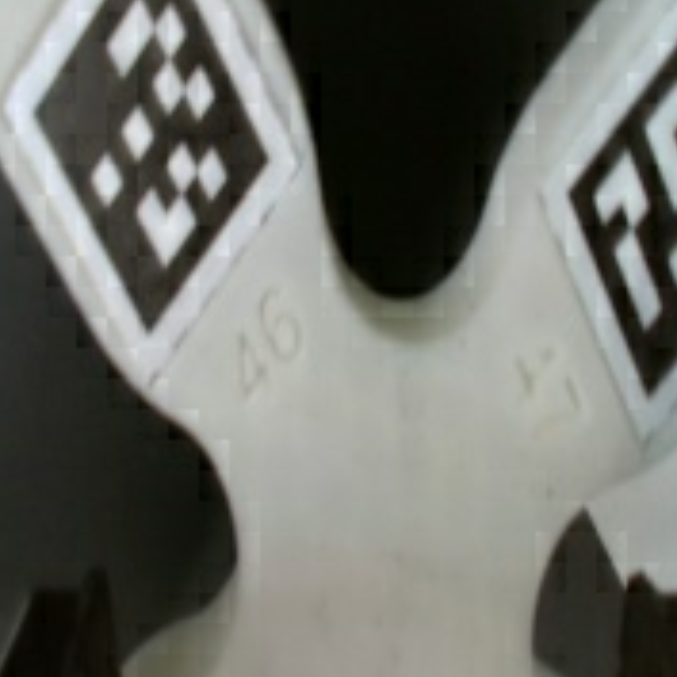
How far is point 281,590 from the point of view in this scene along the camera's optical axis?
8.2 cm

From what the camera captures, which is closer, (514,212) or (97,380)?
(514,212)

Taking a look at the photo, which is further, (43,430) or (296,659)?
(43,430)

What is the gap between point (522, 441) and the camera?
0.080 meters

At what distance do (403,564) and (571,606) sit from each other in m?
0.062

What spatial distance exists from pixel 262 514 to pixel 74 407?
52 millimetres

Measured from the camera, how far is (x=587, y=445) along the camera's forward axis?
80mm

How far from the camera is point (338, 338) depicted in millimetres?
77

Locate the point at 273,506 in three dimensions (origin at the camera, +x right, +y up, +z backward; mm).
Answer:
(-9, -13, -80)

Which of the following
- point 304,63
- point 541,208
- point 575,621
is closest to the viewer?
point 541,208

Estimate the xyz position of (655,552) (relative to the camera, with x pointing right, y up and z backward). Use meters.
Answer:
(0.066, -0.025, -0.128)

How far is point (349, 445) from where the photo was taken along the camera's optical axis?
0.079 meters

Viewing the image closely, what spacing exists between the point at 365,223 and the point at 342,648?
0.043m

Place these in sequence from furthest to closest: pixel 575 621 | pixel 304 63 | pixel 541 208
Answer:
pixel 575 621
pixel 304 63
pixel 541 208

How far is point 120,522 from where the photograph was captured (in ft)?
0.385

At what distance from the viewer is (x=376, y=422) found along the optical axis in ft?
0.259

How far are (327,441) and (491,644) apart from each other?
2.8 centimetres

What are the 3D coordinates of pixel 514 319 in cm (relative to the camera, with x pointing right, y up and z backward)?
(2.2, 0.1, -7.7)

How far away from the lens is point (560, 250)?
0.076m

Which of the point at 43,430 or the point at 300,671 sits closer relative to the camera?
the point at 300,671

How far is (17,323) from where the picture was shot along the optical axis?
0.359ft

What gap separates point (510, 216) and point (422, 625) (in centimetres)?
3.3
